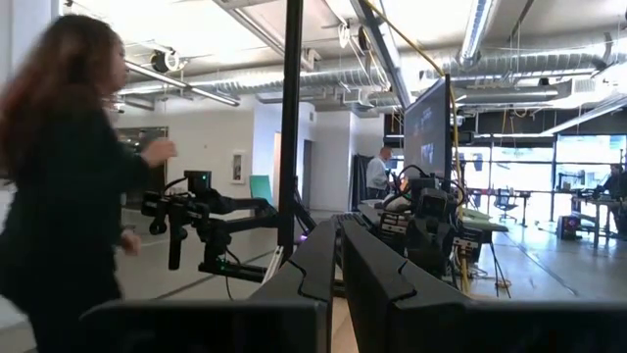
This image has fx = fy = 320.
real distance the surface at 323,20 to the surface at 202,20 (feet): 5
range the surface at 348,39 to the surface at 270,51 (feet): 4
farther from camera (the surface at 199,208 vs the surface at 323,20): surface at 323,20
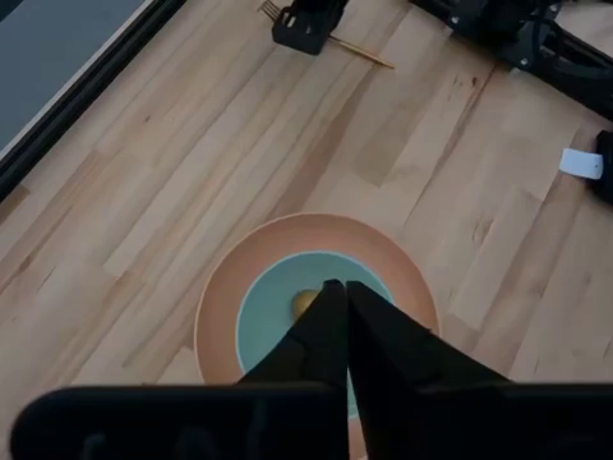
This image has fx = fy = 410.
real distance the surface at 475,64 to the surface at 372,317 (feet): 2
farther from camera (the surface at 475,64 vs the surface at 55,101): surface at 475,64
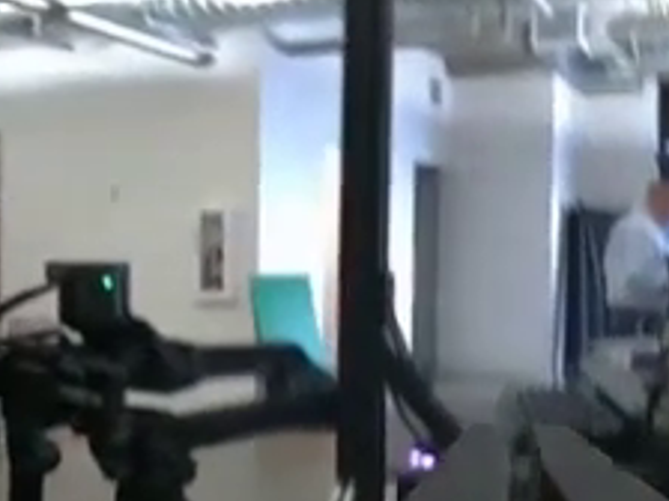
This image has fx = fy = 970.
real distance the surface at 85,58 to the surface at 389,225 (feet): 17
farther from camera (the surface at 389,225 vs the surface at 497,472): surface at 389,225
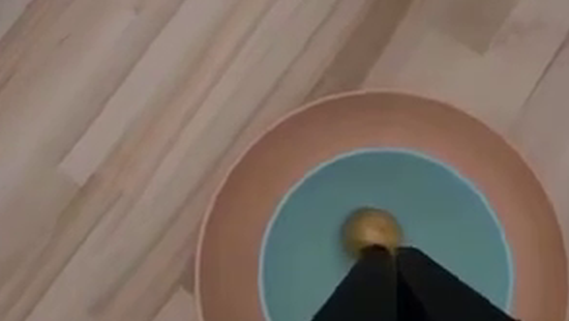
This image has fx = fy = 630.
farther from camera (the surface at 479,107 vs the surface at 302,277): surface at 479,107
